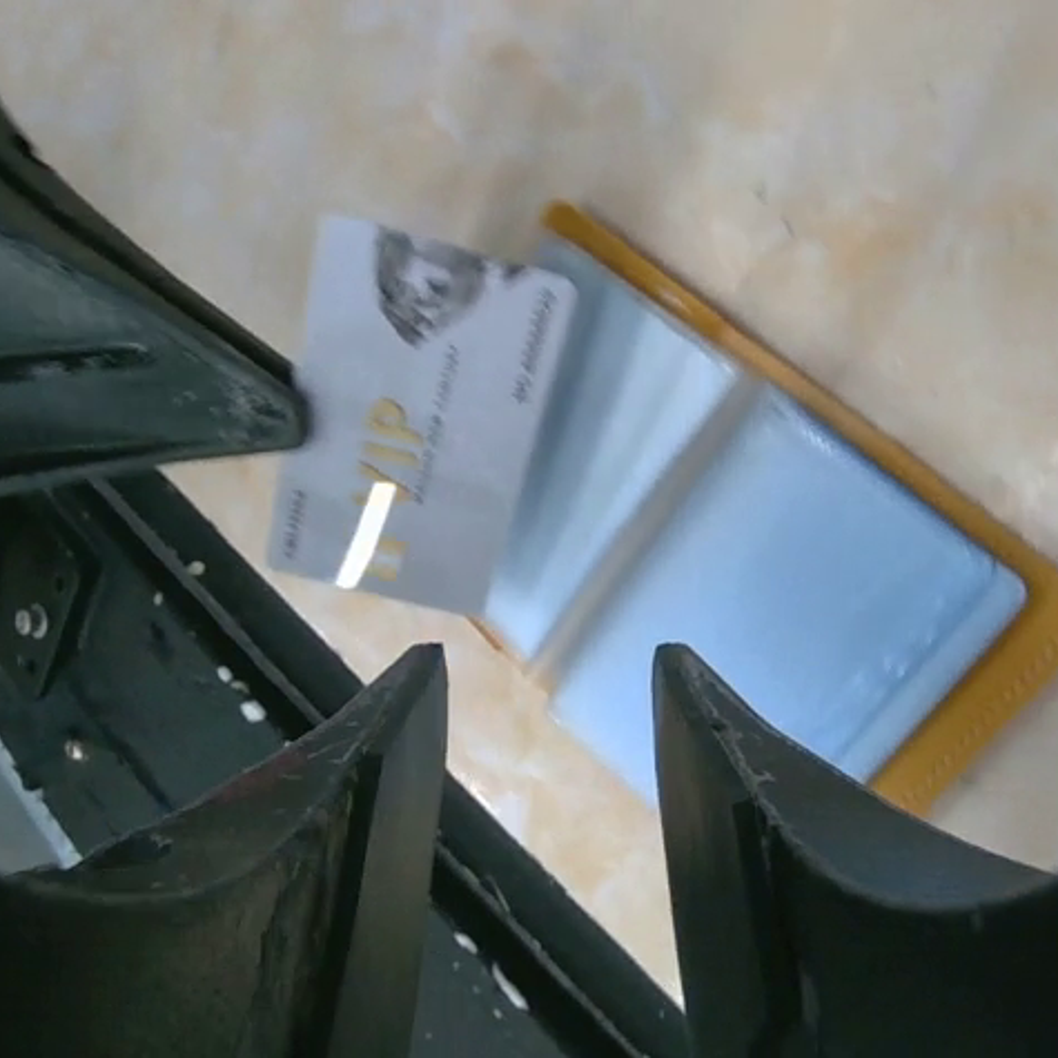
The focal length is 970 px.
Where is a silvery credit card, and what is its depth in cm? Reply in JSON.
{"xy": [433, 321], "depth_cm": 20.2}
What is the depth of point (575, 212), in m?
0.249
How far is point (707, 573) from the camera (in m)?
0.220
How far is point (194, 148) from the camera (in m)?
0.336
